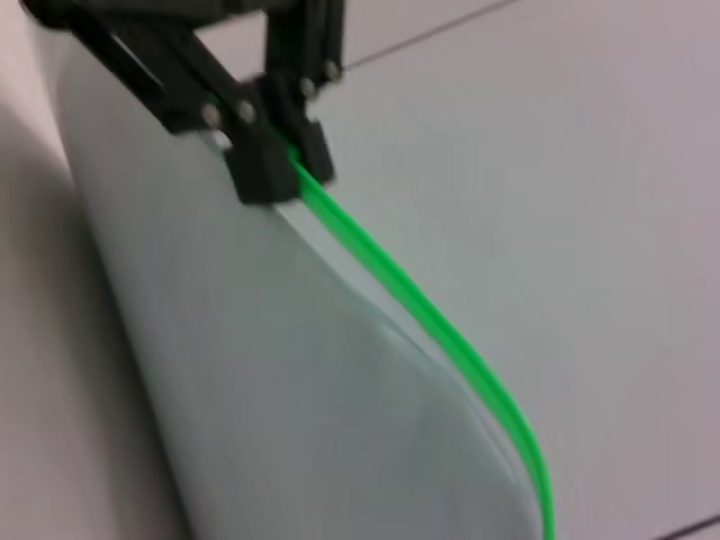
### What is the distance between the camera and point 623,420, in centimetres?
Somewhere near 37.9 cm.

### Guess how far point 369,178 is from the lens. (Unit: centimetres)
I'd estimate 47.7 cm.

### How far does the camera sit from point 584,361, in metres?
The depth is 0.400 m.

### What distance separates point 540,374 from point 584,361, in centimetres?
It's about 2.6 cm.

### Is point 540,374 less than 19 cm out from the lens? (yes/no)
no

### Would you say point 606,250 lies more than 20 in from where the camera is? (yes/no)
no

